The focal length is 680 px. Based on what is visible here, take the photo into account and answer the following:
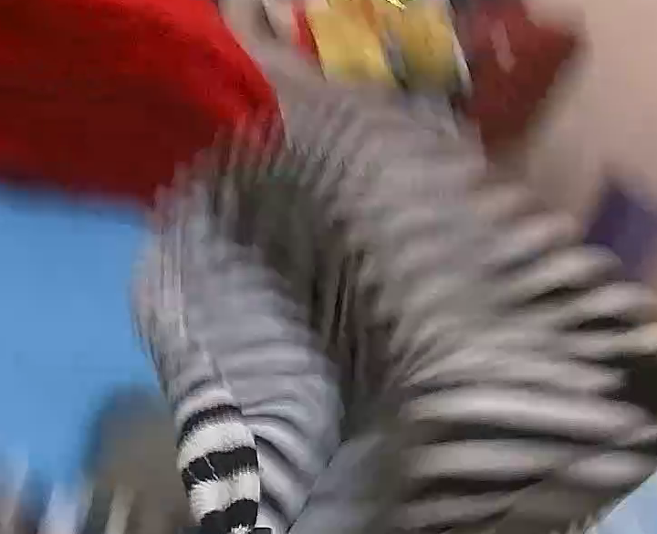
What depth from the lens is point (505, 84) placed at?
1504 millimetres

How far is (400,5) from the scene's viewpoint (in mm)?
1422

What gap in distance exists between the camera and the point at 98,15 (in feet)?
1.60

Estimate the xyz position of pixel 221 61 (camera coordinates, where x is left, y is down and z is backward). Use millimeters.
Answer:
(88, -181, -569)

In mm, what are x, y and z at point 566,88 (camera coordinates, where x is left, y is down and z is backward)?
(-596, -457, -1581)

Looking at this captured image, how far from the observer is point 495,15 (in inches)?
66.16

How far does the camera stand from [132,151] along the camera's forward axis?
1.928 ft

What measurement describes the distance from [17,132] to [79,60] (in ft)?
0.27

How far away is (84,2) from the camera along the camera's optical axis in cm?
47.7

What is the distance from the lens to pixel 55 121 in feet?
1.75

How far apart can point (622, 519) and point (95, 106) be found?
55.5cm

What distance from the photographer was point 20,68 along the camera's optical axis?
19.15 inches

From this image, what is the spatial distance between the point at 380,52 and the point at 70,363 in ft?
3.74

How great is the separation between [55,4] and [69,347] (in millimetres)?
272

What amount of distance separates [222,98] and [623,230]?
1167 mm

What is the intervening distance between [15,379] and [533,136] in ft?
4.99

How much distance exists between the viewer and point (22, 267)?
1.480 ft

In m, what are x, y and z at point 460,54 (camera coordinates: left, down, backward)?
(-0.301, -0.479, -1.450)
